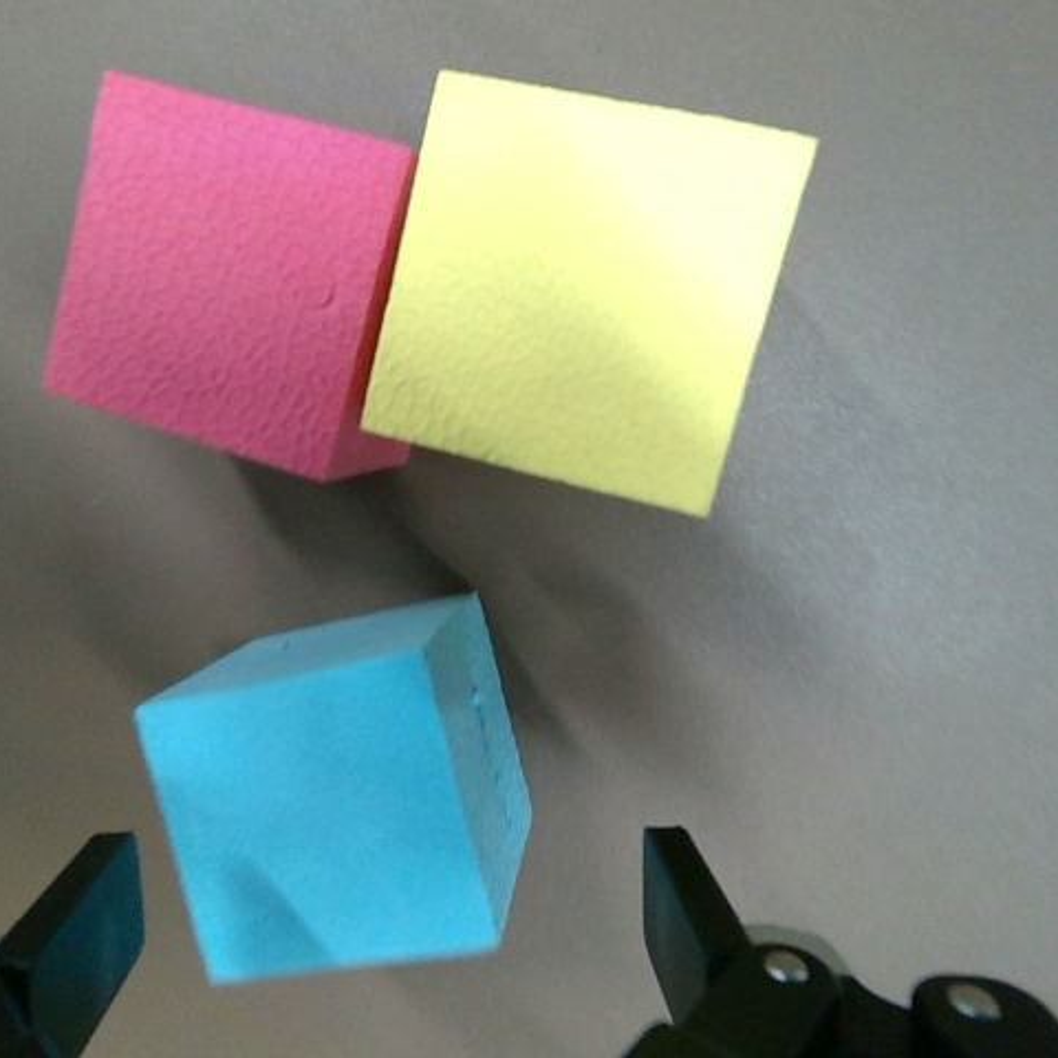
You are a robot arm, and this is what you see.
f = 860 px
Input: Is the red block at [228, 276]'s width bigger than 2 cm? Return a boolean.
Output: True
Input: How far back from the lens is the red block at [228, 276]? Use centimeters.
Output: 15.0 cm
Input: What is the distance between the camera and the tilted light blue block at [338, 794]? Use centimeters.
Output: 15.5 cm
